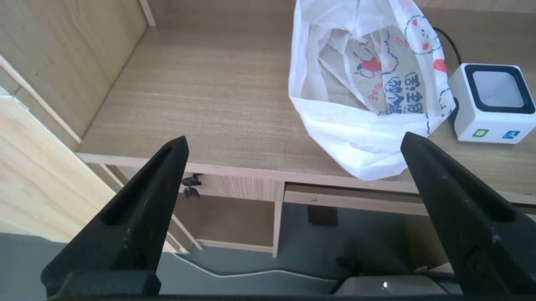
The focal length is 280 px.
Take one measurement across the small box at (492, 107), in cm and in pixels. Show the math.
Physical size: about 12.3 cm
Endpoints: (492, 64), (492, 142)
Size in pixels = 142 - 64 = 78 px
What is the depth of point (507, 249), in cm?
7.1
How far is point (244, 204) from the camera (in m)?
1.002
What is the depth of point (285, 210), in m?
1.127
